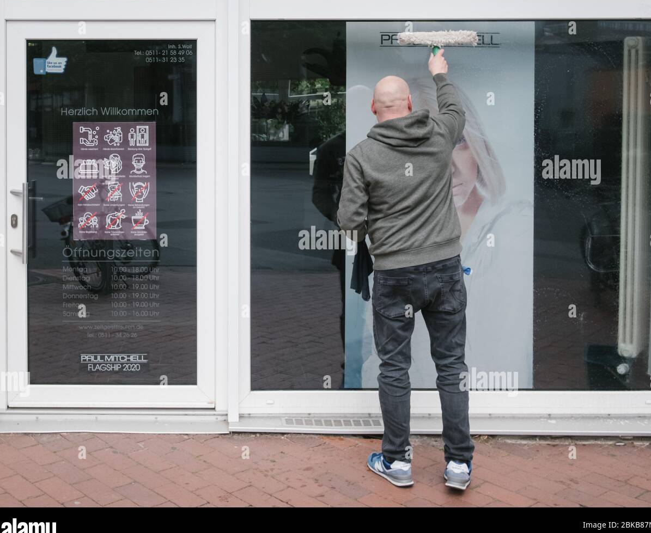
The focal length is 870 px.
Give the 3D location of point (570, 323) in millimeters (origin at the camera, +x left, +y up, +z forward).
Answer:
(-1479, -346, 5285)

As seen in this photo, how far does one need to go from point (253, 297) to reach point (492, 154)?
1.66 metres

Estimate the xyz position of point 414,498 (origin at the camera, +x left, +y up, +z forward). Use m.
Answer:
(-0.43, -1.13, 4.26)

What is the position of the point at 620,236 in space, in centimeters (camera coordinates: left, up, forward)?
(-178, 18, 526)

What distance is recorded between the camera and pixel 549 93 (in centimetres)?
518

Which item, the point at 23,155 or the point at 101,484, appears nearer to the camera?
the point at 101,484

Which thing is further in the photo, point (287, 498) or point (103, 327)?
point (103, 327)

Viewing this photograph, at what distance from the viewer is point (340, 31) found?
509cm

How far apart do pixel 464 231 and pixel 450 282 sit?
1001 mm

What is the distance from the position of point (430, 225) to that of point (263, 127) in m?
1.34

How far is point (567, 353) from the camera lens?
5.28 metres

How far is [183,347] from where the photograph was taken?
206 inches

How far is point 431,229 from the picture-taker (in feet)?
14.1

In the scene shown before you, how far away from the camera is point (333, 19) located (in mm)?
5062

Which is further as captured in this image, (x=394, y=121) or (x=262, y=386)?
(x=262, y=386)

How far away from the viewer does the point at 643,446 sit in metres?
4.98

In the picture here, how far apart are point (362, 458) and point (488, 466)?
0.67 m

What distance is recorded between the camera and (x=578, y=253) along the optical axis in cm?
525

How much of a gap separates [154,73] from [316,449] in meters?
2.36

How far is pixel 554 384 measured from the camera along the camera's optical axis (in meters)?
5.28

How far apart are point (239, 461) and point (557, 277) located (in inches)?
85.6
